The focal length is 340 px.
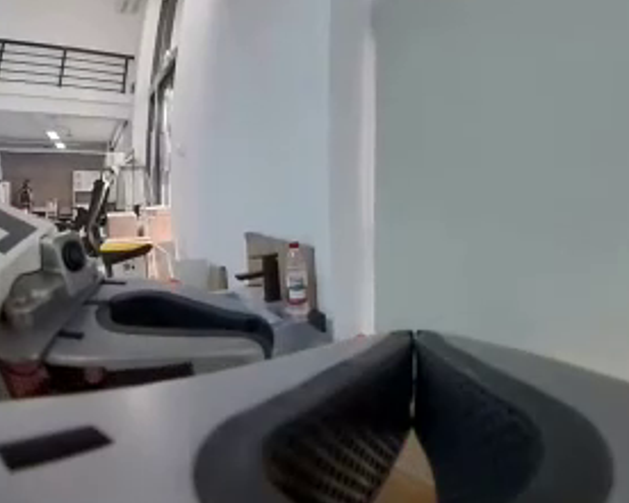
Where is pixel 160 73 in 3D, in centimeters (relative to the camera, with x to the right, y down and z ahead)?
(-277.1, -284.1, 539.0)

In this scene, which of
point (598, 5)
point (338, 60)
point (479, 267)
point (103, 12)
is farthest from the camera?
point (103, 12)

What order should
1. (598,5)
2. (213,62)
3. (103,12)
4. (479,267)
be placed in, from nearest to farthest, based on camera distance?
(598,5) → (479,267) → (213,62) → (103,12)

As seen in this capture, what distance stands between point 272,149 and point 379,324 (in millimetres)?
864

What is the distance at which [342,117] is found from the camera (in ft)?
3.806

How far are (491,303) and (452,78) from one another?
708mm

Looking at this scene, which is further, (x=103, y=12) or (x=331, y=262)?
(x=103, y=12)

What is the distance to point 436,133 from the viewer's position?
39.16 inches

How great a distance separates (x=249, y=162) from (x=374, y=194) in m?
0.747

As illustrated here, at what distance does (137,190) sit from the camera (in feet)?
20.522

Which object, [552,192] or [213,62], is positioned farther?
[213,62]

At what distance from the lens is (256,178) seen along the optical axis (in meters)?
1.659

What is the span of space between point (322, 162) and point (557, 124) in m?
0.775

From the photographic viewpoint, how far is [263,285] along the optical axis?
1.413 meters

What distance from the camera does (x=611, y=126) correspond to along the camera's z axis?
56.6cm

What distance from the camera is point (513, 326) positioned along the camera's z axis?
2.888ft

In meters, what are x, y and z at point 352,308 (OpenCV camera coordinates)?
(0.131, 0.207, 1.272)

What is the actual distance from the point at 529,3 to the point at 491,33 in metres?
0.146

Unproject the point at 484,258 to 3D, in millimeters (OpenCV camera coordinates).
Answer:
(482, 36, 924)

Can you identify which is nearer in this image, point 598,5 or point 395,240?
point 598,5

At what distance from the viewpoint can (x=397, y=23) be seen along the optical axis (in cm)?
105.4

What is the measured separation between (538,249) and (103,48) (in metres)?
8.869

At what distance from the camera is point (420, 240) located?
1116mm
